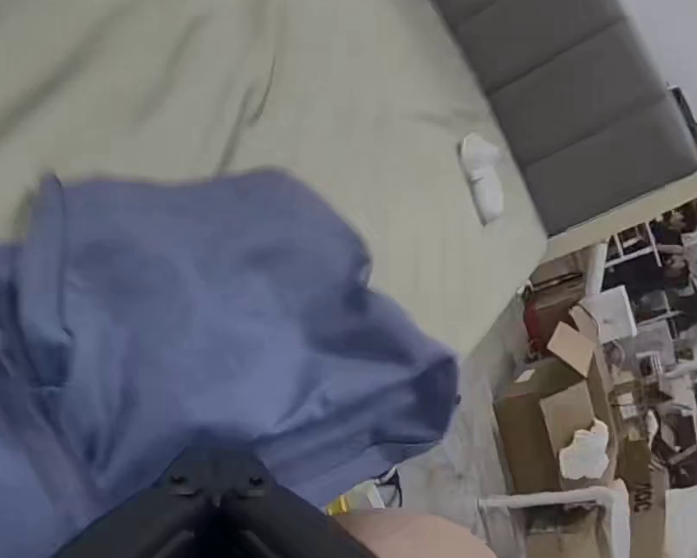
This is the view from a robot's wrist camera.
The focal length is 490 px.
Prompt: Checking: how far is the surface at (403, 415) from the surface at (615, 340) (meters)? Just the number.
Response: 2.608

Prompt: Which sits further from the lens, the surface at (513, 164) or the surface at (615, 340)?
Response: surface at (615, 340)

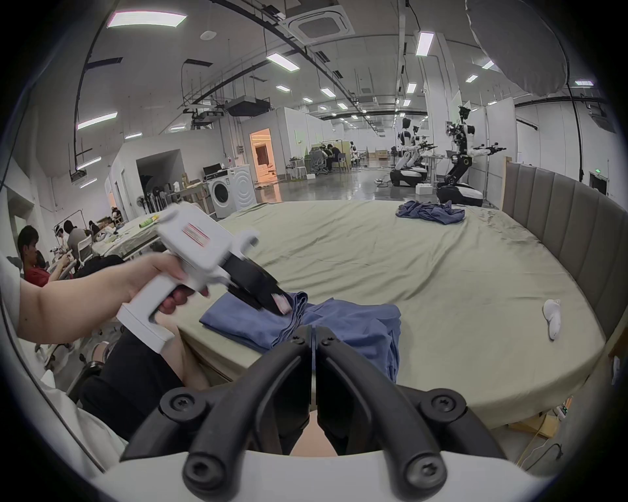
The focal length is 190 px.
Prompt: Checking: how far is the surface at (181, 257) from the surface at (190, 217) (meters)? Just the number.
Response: 0.058

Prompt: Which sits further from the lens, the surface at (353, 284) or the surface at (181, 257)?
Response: surface at (353, 284)

